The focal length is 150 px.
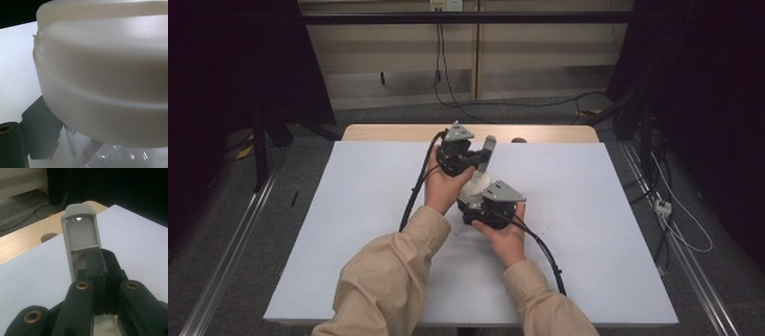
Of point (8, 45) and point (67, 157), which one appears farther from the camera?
point (8, 45)

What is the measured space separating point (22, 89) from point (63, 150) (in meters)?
0.109

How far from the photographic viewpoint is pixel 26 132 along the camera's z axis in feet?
0.238

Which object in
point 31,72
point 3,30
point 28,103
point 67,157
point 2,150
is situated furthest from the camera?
point 3,30

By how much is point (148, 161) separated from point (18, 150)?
8.4 cm

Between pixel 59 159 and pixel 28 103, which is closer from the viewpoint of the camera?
pixel 59 159

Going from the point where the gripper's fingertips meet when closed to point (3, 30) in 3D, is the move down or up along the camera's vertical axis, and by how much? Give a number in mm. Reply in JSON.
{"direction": "up", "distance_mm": 133}

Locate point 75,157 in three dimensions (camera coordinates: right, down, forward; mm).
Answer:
(-5, 53, 110)

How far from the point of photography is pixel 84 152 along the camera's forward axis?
0.361ft

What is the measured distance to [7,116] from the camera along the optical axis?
0.560 feet

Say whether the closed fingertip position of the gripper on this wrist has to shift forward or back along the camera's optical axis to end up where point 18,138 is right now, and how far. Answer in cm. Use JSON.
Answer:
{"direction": "back", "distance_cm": 5.0}

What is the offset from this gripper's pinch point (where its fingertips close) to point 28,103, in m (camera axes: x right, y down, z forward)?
(-0.088, 0.016, 0.073)

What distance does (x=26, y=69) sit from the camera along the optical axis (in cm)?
24.3

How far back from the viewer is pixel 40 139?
73 mm

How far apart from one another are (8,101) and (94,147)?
0.122 meters

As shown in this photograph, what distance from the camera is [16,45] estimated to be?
0.315 m

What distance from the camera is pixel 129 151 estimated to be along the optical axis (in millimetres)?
108

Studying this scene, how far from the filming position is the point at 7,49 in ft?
0.987

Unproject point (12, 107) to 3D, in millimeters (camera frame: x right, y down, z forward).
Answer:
(-77, 26, 181)

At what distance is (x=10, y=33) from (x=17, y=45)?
0.247ft

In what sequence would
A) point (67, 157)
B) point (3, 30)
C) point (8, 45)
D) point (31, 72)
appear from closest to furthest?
point (67, 157) < point (31, 72) < point (8, 45) < point (3, 30)

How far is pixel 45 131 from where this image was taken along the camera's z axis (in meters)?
0.074

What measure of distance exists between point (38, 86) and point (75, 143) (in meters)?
0.112

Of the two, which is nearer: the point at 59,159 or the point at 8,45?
the point at 59,159

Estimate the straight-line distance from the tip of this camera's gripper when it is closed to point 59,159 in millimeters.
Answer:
75

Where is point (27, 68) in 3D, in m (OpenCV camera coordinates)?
(-0.084, -0.024, 0.247)

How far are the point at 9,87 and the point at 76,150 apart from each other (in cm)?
13.7
